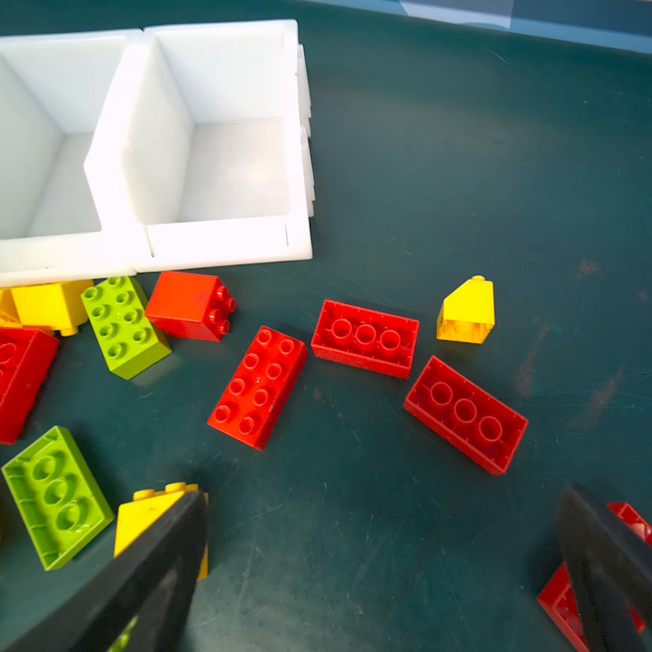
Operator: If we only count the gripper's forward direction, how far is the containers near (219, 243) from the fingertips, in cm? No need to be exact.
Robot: 18
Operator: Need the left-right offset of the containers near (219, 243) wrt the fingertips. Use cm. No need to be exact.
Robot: 10 left
